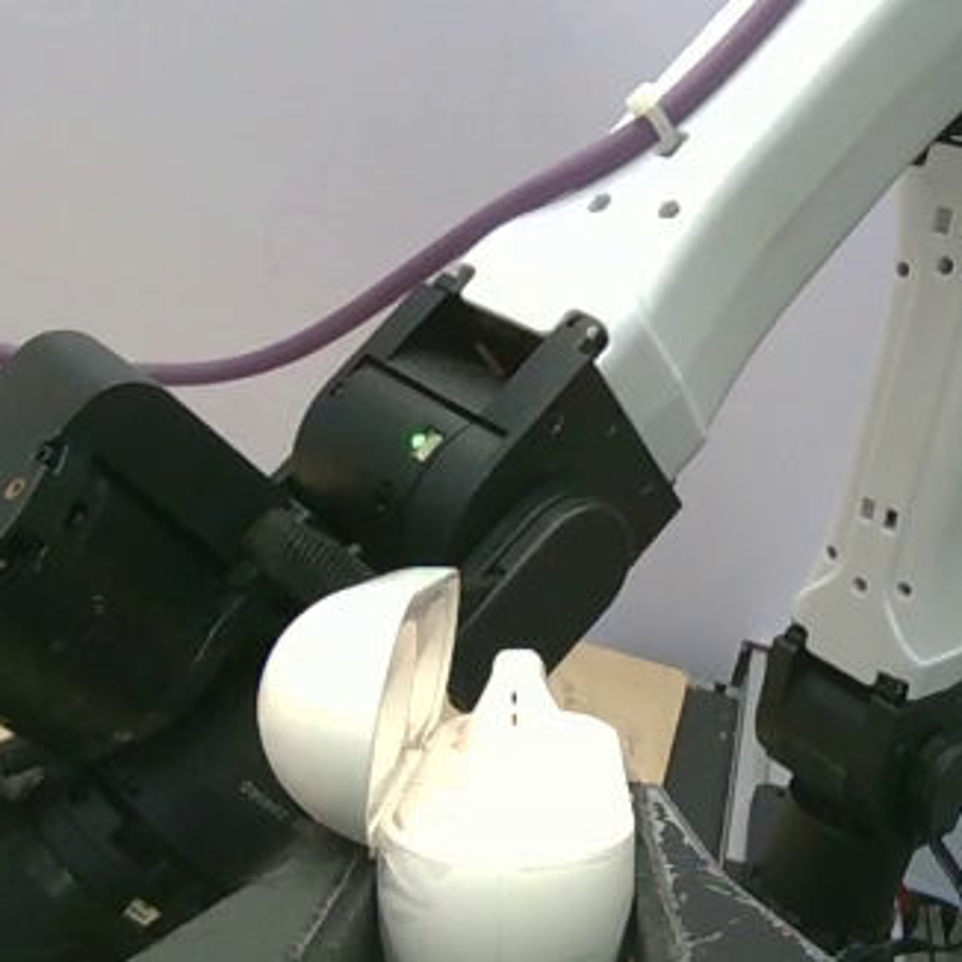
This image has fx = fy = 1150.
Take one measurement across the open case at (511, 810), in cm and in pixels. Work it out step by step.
True size ≈ 2.7 cm
Opposite edges: (379, 872), (623, 759)
Size in pixels = √((623 - 379)² + (872 - 759)²) = 269 px
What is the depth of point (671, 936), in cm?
9.3
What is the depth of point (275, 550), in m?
0.23
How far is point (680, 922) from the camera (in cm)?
9.7
